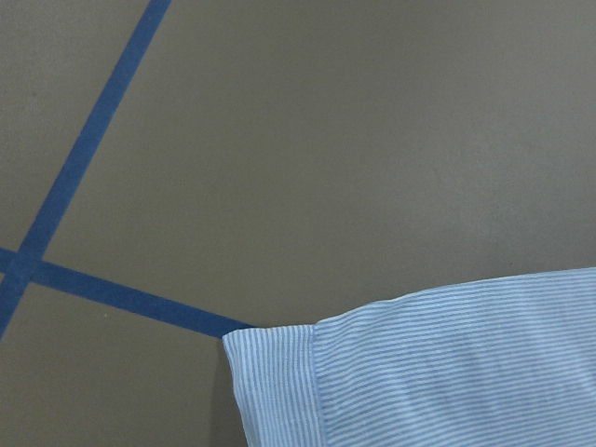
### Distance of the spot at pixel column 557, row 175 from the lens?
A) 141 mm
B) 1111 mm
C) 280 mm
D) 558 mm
C

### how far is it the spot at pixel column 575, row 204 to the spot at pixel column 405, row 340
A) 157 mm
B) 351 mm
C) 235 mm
A

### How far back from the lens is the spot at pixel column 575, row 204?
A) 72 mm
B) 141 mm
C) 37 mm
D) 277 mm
D

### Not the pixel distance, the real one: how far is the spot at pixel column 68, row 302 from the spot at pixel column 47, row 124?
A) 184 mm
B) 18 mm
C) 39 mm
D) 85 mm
D

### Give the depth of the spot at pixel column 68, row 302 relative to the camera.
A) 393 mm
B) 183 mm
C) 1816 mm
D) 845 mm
B

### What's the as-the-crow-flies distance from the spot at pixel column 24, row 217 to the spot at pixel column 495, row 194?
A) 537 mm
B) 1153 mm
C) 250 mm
C

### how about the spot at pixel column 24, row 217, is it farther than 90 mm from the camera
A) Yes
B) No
A

